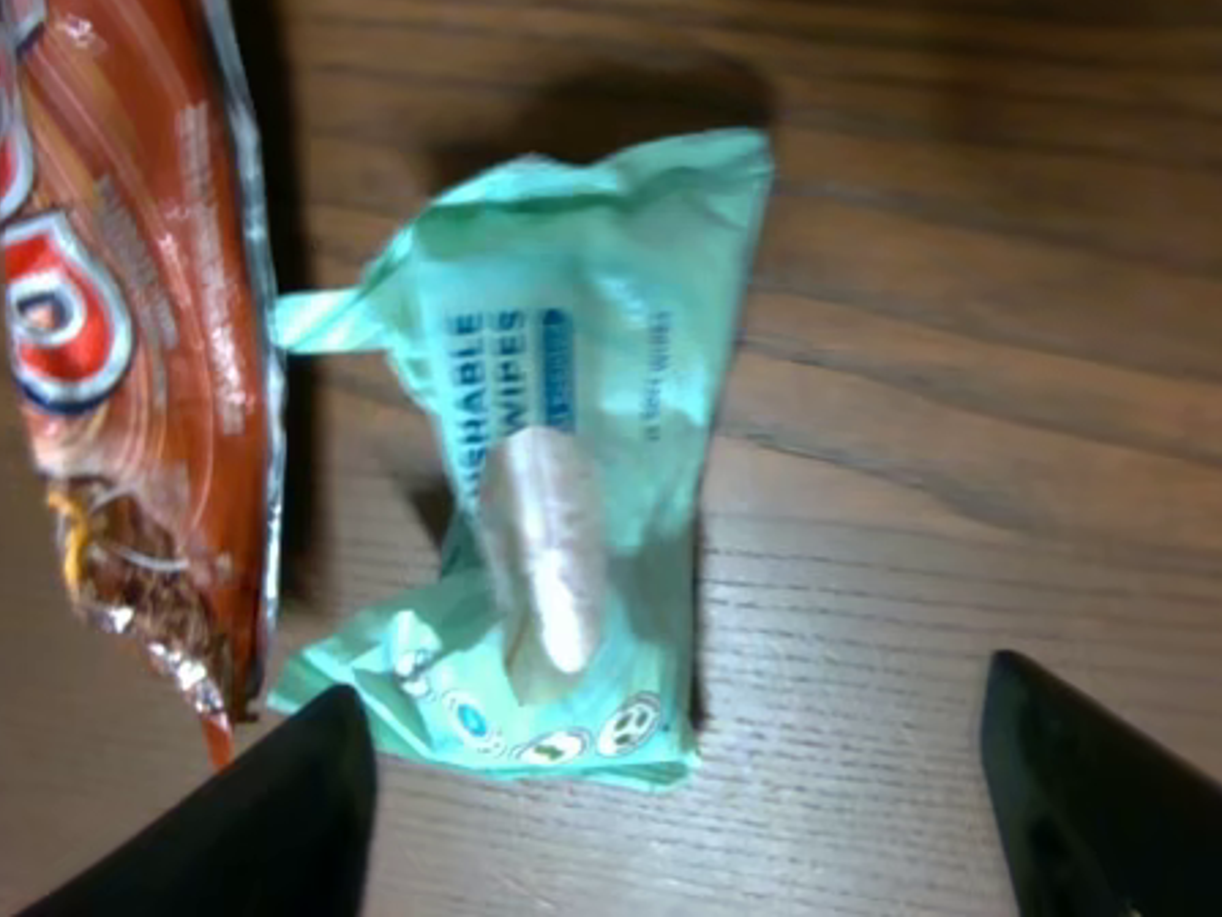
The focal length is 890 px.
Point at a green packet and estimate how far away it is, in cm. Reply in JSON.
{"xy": [541, 301], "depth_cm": 13.0}
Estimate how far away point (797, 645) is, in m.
0.180
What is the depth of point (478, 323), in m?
0.127
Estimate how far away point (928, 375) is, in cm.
16.1
